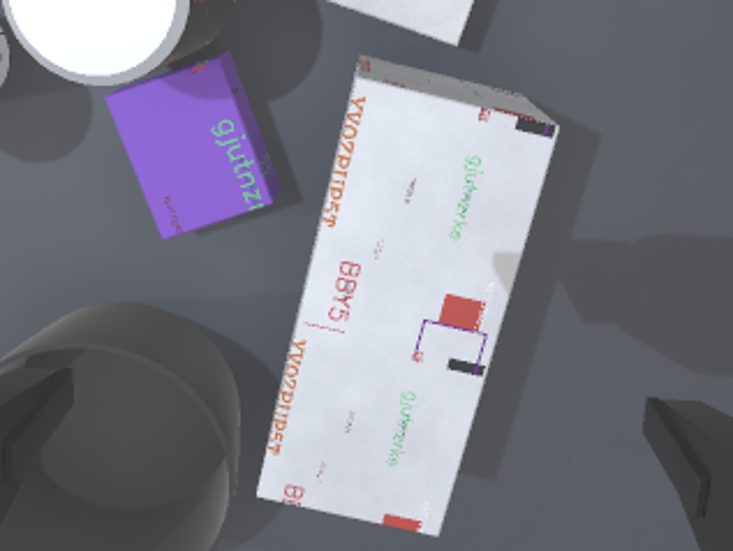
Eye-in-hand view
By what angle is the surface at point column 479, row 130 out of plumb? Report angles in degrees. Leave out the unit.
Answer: 90
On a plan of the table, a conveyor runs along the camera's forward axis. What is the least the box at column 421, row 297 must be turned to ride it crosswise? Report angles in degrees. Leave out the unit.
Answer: 76
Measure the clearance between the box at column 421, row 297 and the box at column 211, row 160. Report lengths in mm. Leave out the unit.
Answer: 23
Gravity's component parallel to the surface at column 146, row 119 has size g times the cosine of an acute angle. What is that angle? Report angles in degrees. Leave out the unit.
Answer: 90
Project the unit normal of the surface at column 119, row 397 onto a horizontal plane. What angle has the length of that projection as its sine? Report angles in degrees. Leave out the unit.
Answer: 0
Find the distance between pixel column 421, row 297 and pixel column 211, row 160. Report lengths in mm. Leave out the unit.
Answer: 120
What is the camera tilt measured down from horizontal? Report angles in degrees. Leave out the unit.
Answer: 72
